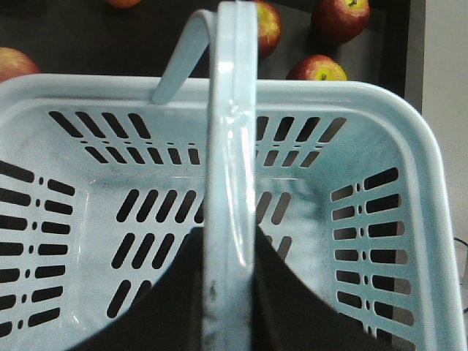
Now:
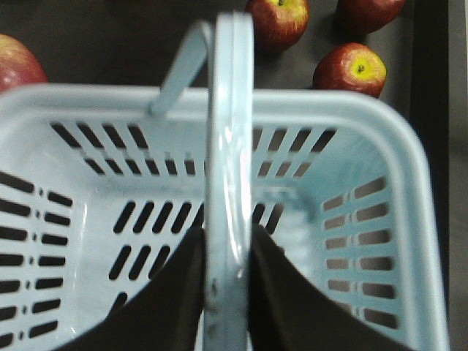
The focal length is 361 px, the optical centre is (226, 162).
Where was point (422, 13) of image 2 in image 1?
[390, 26]
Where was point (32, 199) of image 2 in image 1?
[32, 188]
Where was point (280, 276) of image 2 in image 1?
on the gripper
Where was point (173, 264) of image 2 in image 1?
on the gripper
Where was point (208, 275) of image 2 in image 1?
moved
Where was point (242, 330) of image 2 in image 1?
moved
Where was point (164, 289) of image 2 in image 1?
on the gripper
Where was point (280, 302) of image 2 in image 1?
on the gripper
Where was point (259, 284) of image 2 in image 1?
on the gripper
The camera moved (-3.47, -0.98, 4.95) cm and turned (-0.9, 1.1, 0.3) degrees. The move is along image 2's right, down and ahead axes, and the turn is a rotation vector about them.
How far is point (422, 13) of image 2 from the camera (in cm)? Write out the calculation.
Same point in image 1: (390, 26)
Lens distortion: small
Without the rotation = (390, 26) rotated by (0.9, -1.1, -0.3) degrees = (382, 20)
Parallax in x = 382 - 422 = -40 px
Pixels from centre = 382 - 226 = 156 px
Depth = (focal length × move right - pixels from centre × move ahead) / parallax = (361 × (-3.47) - 156 × 4.95) / (-40) = (-1252.67 - 772.2) / (-40) = -2024.87 / (-40) = 50.6 cm
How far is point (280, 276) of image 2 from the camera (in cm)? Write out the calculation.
Same point in image 1: it moves with the camera, so can't triangulate
Depth ≈ 8.5 cm
